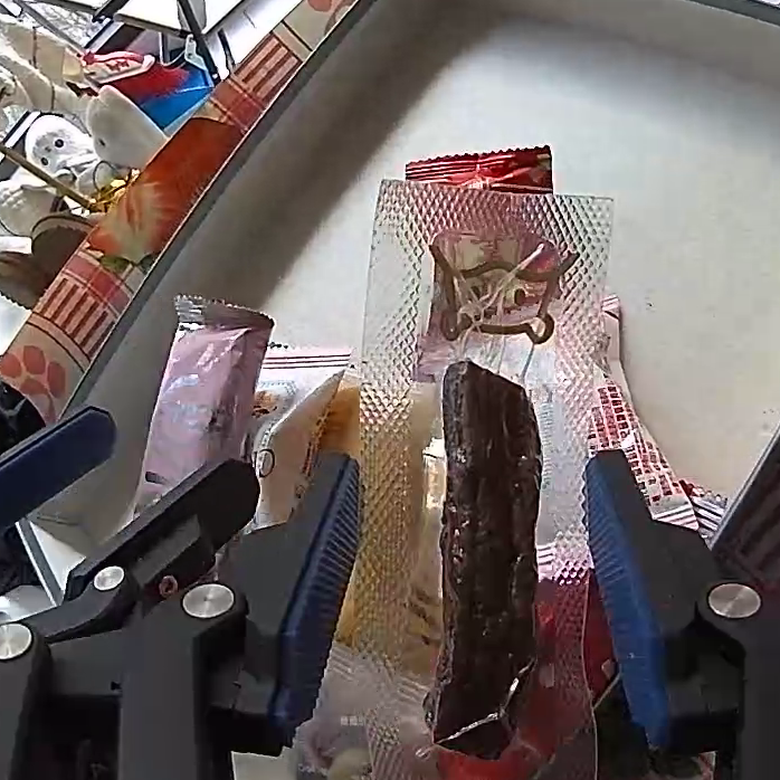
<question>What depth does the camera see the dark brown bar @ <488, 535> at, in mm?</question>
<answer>121 mm</answer>
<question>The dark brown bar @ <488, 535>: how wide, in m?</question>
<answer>0.018 m</answer>
